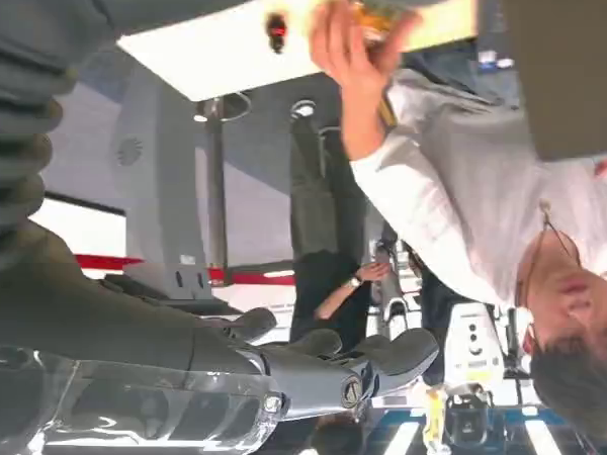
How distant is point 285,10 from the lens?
0.485m

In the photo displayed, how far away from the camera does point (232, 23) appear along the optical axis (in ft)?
1.660

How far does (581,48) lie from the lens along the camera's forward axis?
26.3cm

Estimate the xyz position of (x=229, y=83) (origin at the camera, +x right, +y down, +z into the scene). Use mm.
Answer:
(-108, -212, 654)

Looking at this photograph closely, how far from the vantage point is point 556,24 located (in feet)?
0.900

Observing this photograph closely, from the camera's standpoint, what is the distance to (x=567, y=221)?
681 millimetres

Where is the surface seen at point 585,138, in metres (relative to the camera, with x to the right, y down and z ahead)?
(0.165, -0.053, 0.244)

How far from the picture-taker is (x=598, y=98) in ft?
0.816

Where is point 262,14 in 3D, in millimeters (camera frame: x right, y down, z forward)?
(-45, -237, 492)

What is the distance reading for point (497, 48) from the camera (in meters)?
0.538

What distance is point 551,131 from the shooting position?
25.2 centimetres

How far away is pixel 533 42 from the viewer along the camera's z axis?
0.275m
